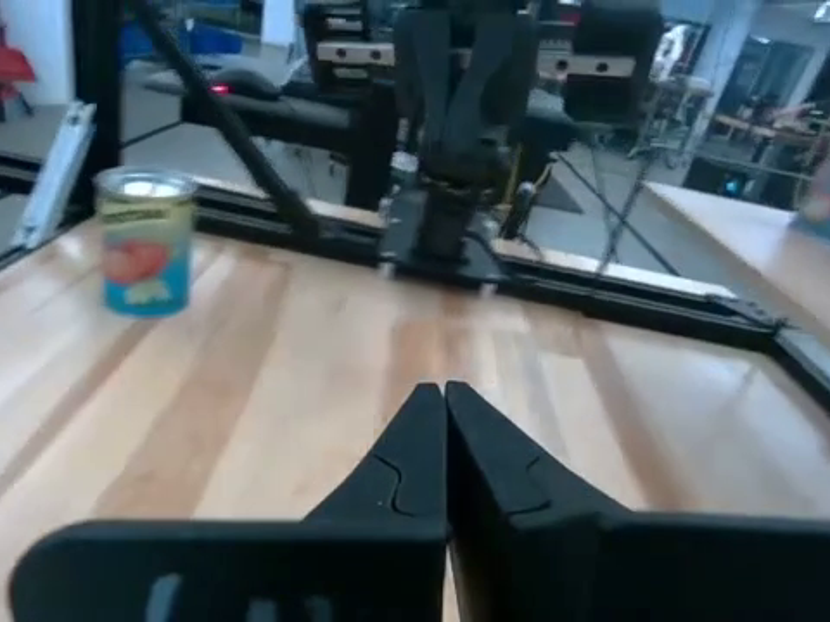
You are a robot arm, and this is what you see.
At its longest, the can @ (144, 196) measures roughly 11.2 centimetres.
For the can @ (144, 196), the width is 5.9 centimetres.
